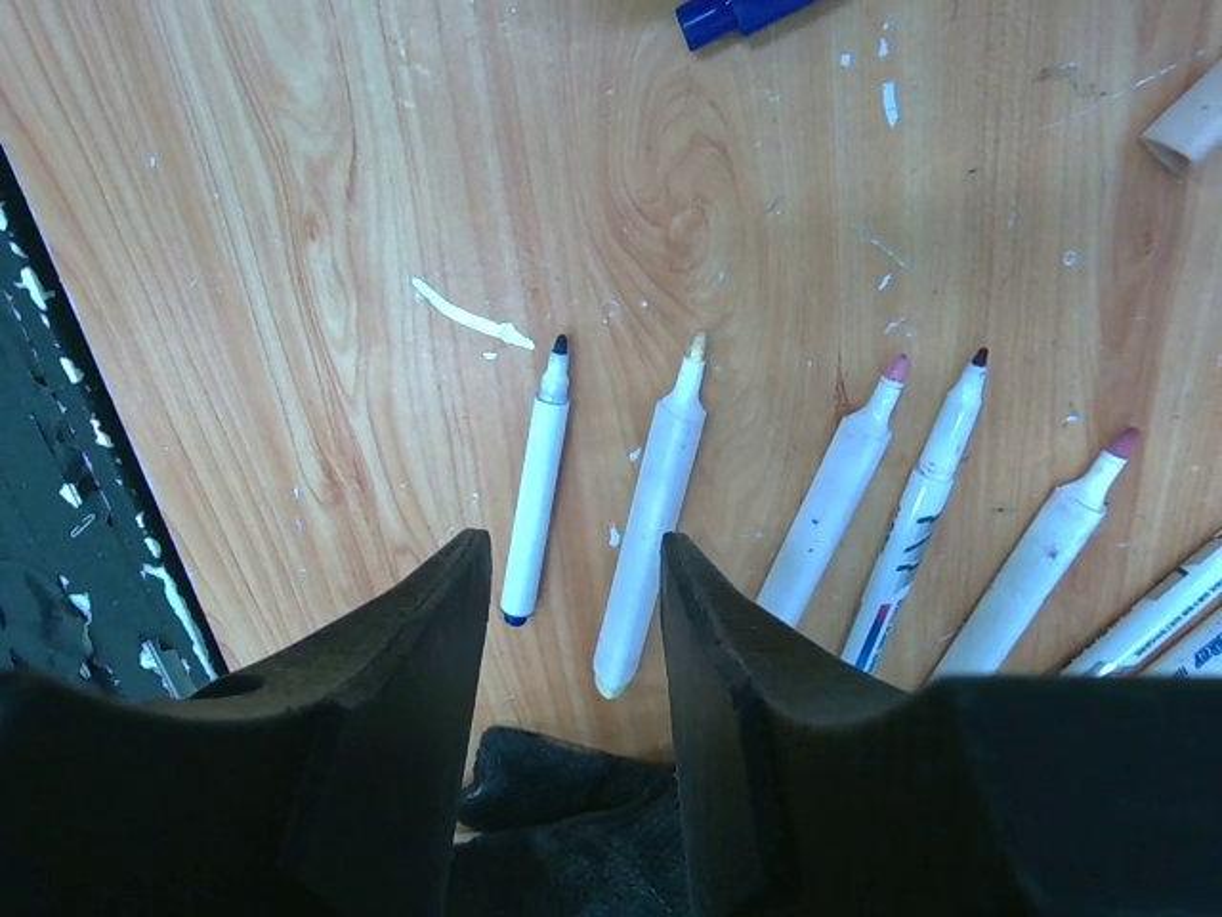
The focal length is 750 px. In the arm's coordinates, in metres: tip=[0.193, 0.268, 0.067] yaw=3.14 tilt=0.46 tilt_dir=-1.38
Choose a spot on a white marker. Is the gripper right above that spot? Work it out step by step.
White marker: pixel (673, 444)
Spot straight below the gripper: (600, 446)
Error right in the image ≈ 0.019 m
Error up in the image ≈ 0.005 m
Image right, in the arm's axes = (cos(yaw), sin(yaw)) = (cos(3.14), sin(3.14)) = (-1.000, 0.002)
Image up, in the arm's axes = (-sin(yaw), cos(yaw)) = (-0.002, -1.000)
Move = error right × image right + error up × image up = 0.019 × (-1.000, 0.002) + 0.005 × (-0.002, -1.000) = (-0.019, -0.005) m
Goal = tip + move = (0.193, 0.268) + (-0.019, -0.005) = (0.174, 0.263) m
Length of the move = √((-0.019)² + (-0.005)²) = 0.01965 m
Lined up (within 0.02 m)? 0.01965 < 0.02, so yes
